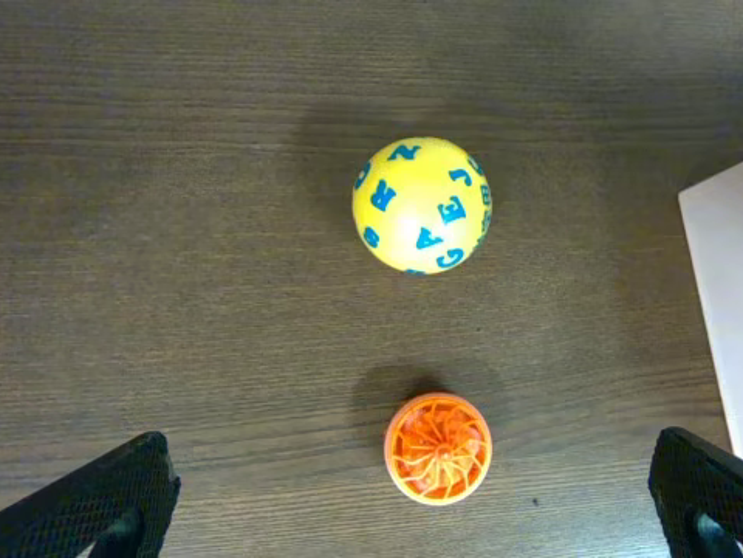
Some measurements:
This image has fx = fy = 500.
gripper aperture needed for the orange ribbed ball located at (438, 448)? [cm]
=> Approximately 5.1 cm.
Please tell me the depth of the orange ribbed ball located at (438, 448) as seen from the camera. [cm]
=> 23.5 cm, roughly.
